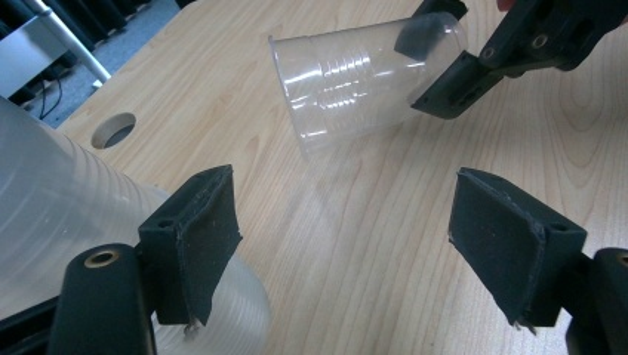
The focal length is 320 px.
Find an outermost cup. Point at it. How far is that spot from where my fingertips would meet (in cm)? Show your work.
Where the fingertips would meet: at (341, 199), depth ≈ 11.4 cm
Outermost cup: at (351, 83), depth ≈ 16.8 cm
Ahead = object depth − fingertip depth = 16.8 − 11.4 = 5.4 cm
Right of the fingertips ≈ 1.0 cm
Down from the fingertips ≈ -5.7 cm
Total distance = √(ahead² + right² + down²) = √(5.4² + 1.0² + (-5.7)²) = 7.9 cm
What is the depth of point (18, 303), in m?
0.08
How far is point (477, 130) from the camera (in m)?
0.22
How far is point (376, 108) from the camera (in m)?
0.17
